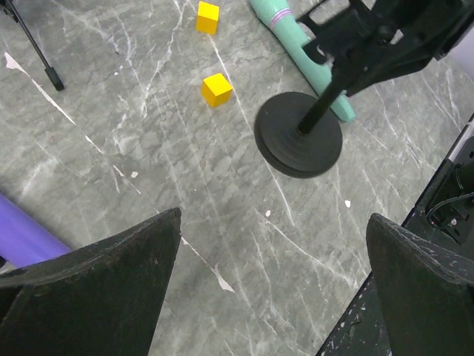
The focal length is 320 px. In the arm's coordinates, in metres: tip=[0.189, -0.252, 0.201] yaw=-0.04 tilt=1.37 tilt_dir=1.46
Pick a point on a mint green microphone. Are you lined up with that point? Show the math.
Mint green microphone: at (274, 15)
Going straight down, the gripper lands at: (206, 280)
Gap right in the picture: about 0.039 m
Gap up in the picture: about 0.342 m
Picture right, in the arm's axes = (cos(yaw), sin(yaw)) = (cos(-0.04), sin(-0.04)) = (0.999, -0.040)
Picture up, in the arm's axes = (-sin(yaw), cos(yaw)) = (0.040, 0.999)
Move = gap right * picture right + gap up * picture up = 0.039 * (0.999, -0.040) + 0.342 * (0.040, 0.999) = (0.053, 0.340) m
Goal = tip + move = (0.189, -0.252) + (0.053, 0.340) = (0.242, 0.088) m
Distance to move = sqrt(0.053^2 + 0.340^2) = 0.344 m
Lined up (within 0.02 m)? 0.344 >= 0.02, so no
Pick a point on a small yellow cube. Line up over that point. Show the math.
Small yellow cube: at (215, 87)
Going straight down, the gripper lands at: (206, 280)
Gap right in the picture: about -0.021 m, ignoring height (the point only appears right of the landing spot because of the viewpoint)
Gap up in the picture: about 0.204 m
Picture right, in the arm's axes = (cos(yaw), sin(yaw)) = (cos(-0.04), sin(-0.04)) = (0.999, -0.040)
Picture up, in the arm's axes = (-sin(yaw), cos(yaw)) = (0.040, 0.999)
Move = gap right * picture right + gap up * picture up = -0.021 * (0.999, -0.040) + 0.204 * (0.040, 0.999) = (-0.013, 0.205) m
Goal = tip + move = (0.189, -0.252) + (-0.013, 0.205) = (0.176, -0.047) m
Distance to move = sqrt((-0.013)^2 + 0.205^2) = 0.205 m
Already lined up (within 0.02 m)? 0.205 >= 0.02, so no
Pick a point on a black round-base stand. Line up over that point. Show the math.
Black round-base stand: at (301, 147)
Going straight down, the gripper lands at: (206, 280)
Gap right in the picture: about 0.090 m
Gap up in the picture: about 0.158 m
Picture right, in the arm's axes = (cos(yaw), sin(yaw)) = (cos(-0.04), sin(-0.04)) = (0.999, -0.040)
Picture up, in the arm's axes = (-sin(yaw), cos(yaw)) = (0.040, 0.999)
Move = gap right * picture right + gap up * picture up = 0.090 * (0.999, -0.040) + 0.158 * (0.040, 0.999) = (0.096, 0.154) m
Goal = tip + move = (0.189, -0.252) + (0.096, 0.154) = (0.285, -0.098) m
Distance to move = sqrt(0.096^2 + 0.154^2) = 0.181 m
Already lined up (within 0.02 m)? 0.181 >= 0.02, so no
